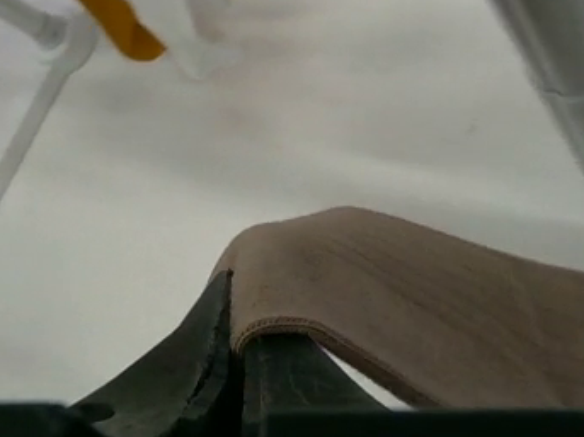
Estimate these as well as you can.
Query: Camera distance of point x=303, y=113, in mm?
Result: 492 mm.
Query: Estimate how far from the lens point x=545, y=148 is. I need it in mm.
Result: 405 mm.
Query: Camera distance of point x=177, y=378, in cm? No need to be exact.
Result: 9 cm.
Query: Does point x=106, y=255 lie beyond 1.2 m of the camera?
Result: No.
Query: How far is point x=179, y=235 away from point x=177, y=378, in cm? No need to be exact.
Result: 44 cm.
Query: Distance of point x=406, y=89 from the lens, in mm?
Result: 458 mm.
